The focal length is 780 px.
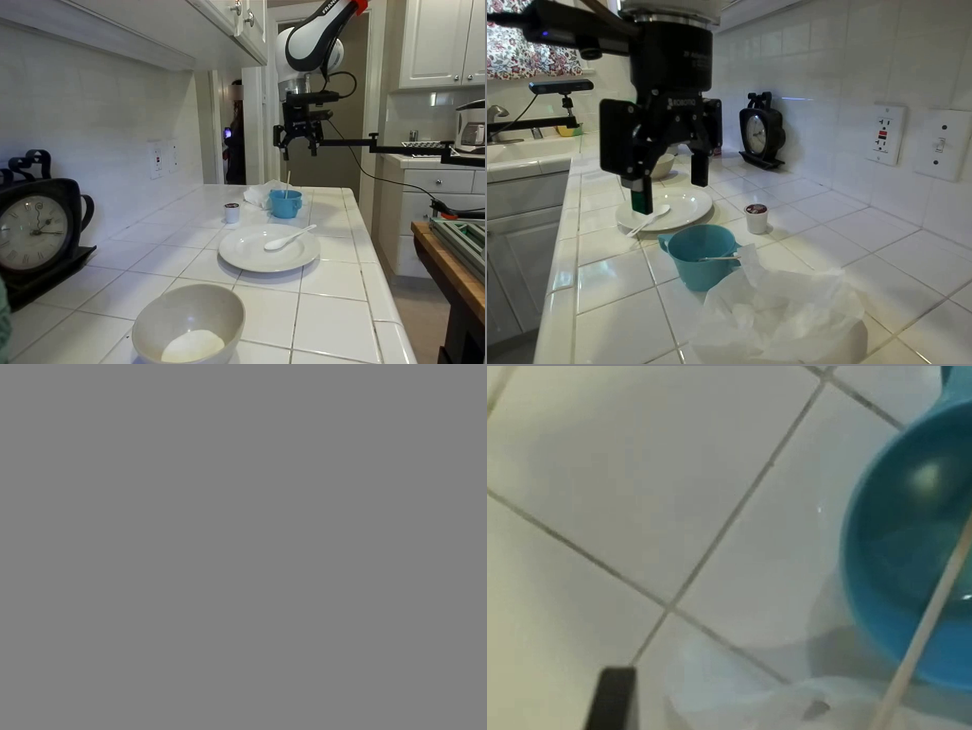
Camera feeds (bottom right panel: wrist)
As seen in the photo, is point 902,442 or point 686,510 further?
point 686,510

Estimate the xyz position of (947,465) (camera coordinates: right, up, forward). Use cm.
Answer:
(8.3, 3.1, 30.3)

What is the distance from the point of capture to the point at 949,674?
25.9 cm

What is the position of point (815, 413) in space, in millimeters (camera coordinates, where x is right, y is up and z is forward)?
(33, 51, 305)

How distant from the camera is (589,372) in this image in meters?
0.305

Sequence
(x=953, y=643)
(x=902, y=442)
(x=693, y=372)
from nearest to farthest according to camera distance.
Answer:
(x=902, y=442) → (x=953, y=643) → (x=693, y=372)

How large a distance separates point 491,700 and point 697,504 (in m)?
0.125

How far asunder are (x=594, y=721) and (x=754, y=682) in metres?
0.197

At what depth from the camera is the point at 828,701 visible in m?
0.293

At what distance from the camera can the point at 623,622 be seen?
32.3 centimetres

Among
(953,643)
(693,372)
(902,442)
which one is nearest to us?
(902,442)

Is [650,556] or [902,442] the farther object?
[650,556]

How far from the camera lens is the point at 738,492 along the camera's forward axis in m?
0.311

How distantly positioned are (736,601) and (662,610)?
0.031 metres

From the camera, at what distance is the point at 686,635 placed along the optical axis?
323 mm

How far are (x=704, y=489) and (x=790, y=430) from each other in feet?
0.134

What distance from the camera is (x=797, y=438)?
0.307 metres

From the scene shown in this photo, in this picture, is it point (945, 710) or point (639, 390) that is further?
point (639, 390)

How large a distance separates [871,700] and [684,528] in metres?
0.100

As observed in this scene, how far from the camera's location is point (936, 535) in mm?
308

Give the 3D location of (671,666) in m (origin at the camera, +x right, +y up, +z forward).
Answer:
(-0.024, -0.050, 0.325)

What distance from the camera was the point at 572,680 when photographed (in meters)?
0.329

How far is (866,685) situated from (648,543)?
0.103 meters
